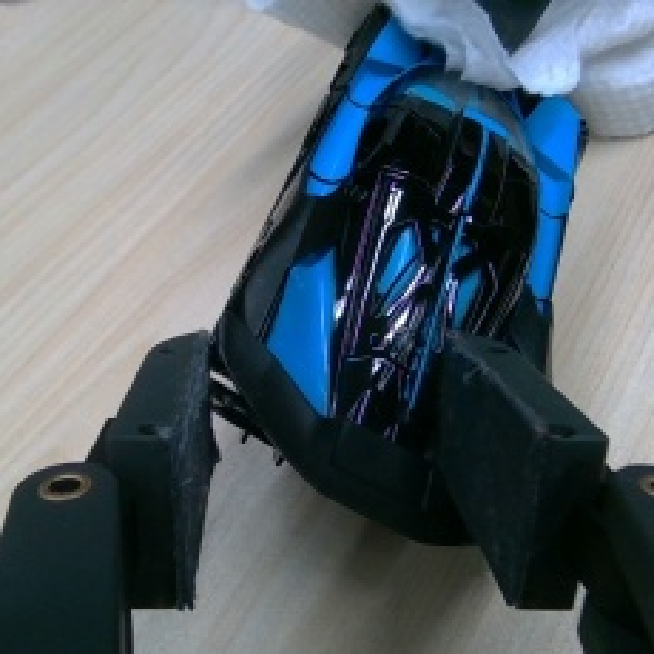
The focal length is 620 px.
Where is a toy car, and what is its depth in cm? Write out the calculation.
Pixel: (408, 248)
Endpoints: (272, 213), (547, 344)
Span in the image = √((547 - 272)² + (344 - 213)²) = 305 px
True span ≈ 5.6 cm
Distance from the camera = focal length × true span / span in the image = 620 × 5.6 / 305 = 11.4 cm
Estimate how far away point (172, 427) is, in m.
0.073
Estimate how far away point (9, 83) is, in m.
0.298
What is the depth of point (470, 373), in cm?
8.7
